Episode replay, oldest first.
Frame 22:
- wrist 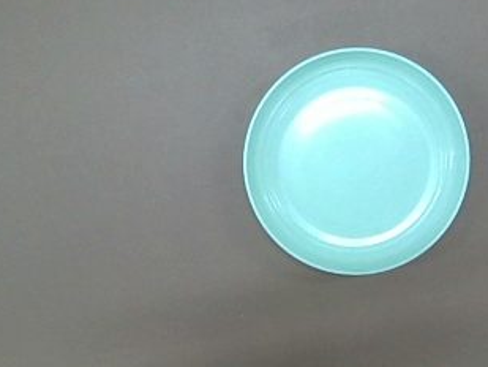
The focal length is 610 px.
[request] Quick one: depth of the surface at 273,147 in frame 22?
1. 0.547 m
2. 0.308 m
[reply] 1
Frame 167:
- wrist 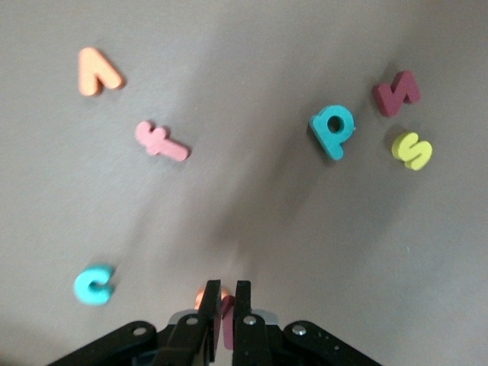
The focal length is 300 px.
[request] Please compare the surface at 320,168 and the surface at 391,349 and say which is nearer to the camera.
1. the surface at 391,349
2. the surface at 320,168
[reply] 2
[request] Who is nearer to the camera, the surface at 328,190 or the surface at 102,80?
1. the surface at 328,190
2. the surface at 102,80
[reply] 2
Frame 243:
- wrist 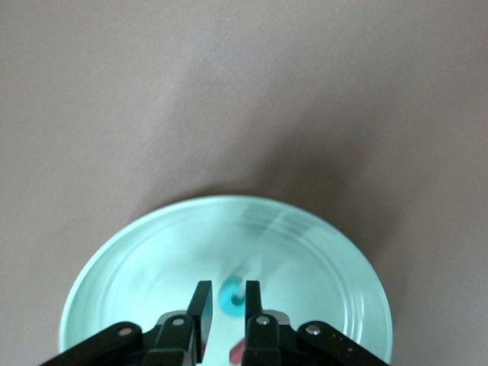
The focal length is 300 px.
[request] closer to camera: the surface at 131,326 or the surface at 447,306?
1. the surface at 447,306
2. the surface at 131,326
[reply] 2
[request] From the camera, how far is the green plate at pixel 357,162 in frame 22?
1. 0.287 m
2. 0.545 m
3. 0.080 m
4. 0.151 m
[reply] 2
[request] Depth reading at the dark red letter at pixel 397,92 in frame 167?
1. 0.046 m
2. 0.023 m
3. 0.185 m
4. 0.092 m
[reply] 3
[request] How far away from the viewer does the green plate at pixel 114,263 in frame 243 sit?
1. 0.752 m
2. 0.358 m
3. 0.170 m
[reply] 3
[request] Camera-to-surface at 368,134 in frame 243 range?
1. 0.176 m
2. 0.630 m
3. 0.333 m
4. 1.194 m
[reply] 1
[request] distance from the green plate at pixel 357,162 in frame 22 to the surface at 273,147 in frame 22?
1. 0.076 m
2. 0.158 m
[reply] 1
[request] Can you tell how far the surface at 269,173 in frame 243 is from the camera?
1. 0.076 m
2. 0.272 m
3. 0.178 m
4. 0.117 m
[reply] 3
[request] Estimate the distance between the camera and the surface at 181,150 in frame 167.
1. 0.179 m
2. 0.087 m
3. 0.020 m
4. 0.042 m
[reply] 1
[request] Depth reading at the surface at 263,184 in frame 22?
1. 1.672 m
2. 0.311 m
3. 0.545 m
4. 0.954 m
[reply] 3
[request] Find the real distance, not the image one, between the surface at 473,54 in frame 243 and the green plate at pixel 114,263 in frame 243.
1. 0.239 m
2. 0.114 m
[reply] 1
